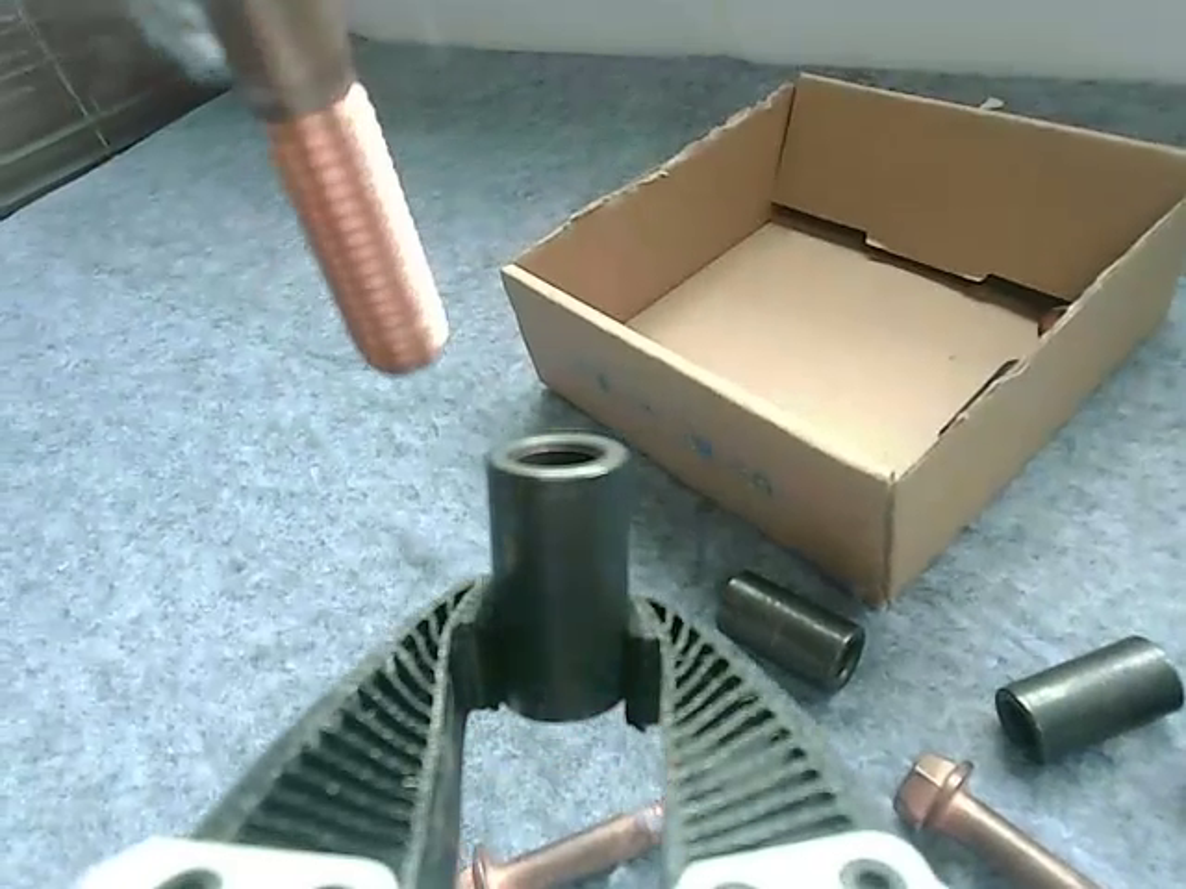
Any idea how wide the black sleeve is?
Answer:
0.018 m
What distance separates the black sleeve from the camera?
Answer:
0.108 m
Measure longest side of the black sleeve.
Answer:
0.040 m
